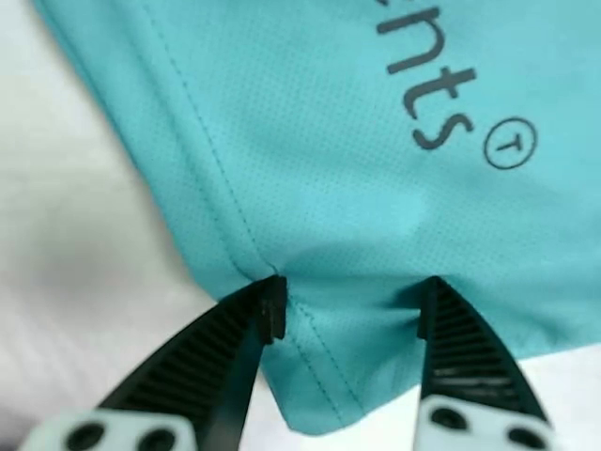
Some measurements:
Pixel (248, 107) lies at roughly 4 in from the camera.
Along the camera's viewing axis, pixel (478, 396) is 3 in out.
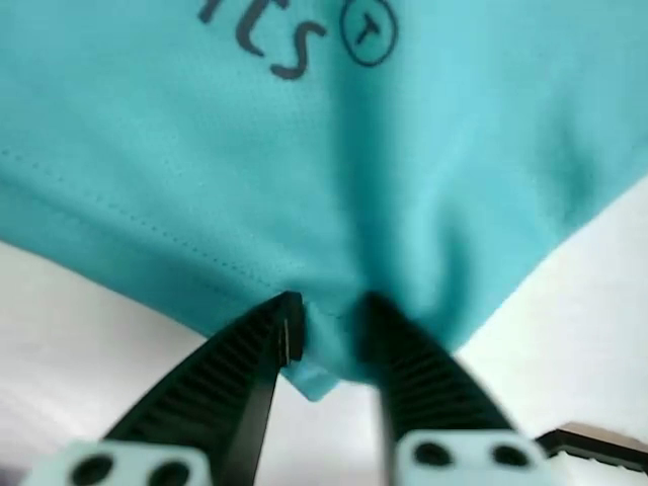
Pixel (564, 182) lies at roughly 5 in from the camera.
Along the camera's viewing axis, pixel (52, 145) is 4 in out.
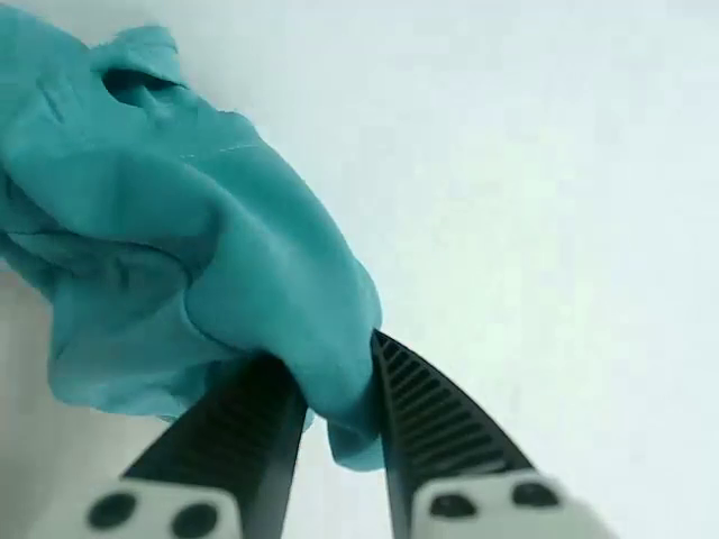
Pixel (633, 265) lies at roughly 11 in from the camera.
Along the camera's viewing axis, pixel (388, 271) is 10 in out.
